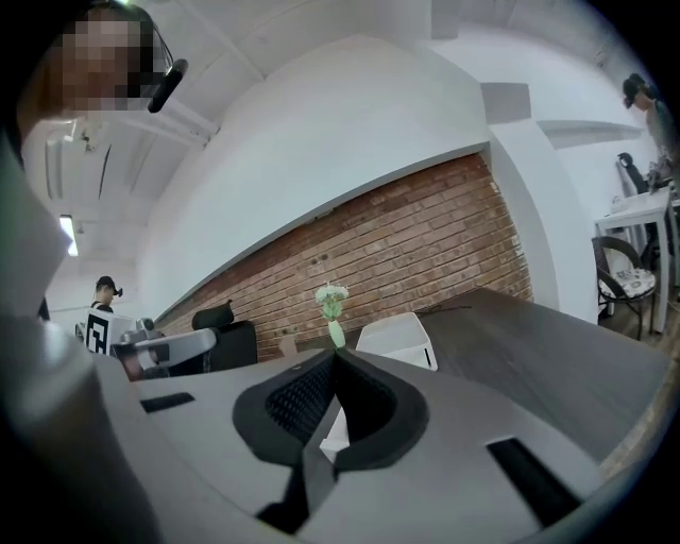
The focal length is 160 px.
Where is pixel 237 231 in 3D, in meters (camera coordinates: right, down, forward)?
(-0.668, -0.264, 0.932)

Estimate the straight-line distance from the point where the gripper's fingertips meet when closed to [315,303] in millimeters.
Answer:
859

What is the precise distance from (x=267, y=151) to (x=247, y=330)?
3.717 feet

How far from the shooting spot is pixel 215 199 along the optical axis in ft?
3.29

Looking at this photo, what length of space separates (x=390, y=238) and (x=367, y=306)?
0.38 m

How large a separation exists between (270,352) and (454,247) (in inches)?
53.94

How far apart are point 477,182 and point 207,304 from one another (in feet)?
7.51

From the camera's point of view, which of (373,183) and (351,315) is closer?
(373,183)

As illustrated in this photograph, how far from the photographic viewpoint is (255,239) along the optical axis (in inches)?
34.98

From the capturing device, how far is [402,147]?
2.020ft

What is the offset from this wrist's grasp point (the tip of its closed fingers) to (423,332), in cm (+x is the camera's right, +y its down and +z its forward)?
(23.3, 11.1, 28.4)

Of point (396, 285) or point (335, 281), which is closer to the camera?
point (396, 285)

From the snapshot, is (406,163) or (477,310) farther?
(406,163)

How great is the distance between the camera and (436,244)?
727 millimetres

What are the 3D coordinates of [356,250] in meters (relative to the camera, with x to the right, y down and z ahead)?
(0.090, -0.113, 0.852)

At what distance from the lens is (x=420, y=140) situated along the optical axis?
23.05 inches

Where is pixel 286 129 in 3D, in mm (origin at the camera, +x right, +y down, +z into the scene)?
(-336, -900, 791)

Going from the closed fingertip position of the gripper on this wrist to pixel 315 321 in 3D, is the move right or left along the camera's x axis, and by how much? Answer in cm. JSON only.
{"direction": "left", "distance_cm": 14.3}

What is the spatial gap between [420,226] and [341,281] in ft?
1.65

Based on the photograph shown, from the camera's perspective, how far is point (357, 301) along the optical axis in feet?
2.84

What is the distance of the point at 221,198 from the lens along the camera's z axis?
3.206 feet

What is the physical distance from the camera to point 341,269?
0.88 m

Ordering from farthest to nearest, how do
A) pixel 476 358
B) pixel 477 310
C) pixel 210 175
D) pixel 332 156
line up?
pixel 210 175, pixel 332 156, pixel 477 310, pixel 476 358

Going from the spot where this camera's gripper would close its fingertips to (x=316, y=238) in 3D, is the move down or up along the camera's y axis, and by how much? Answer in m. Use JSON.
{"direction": "up", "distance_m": 0.244}

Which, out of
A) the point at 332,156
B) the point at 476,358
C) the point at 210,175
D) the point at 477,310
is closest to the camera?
the point at 476,358

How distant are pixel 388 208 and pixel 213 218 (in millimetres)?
1249

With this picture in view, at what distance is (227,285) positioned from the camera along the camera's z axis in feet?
3.88
